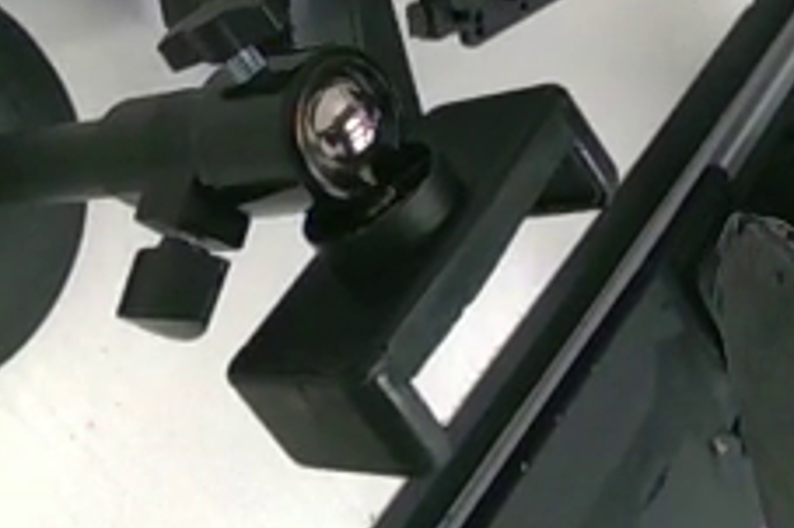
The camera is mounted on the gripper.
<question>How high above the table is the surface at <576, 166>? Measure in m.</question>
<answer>0.186</answer>
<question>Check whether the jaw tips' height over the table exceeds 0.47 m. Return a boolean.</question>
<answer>False.</answer>
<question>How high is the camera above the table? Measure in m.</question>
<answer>0.339</answer>
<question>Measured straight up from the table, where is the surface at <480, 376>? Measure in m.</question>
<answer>0.000</answer>
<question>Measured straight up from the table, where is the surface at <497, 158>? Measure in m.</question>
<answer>0.184</answer>
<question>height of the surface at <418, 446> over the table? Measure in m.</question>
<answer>0.185</answer>
